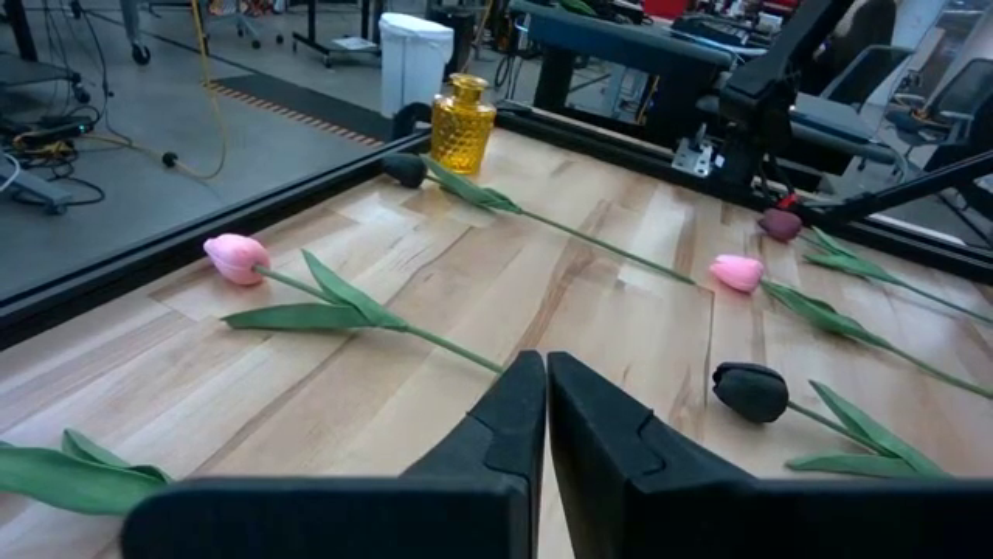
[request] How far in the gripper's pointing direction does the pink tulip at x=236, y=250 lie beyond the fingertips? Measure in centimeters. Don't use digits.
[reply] Twenty-two centimetres
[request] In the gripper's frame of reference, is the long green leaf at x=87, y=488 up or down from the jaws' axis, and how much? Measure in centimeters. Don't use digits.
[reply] Down nine centimetres
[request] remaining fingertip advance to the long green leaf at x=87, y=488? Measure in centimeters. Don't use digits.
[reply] Seven centimetres
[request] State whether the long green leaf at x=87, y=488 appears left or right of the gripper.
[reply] Left
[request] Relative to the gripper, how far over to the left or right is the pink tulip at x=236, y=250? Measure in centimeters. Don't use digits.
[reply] Left nineteen centimetres
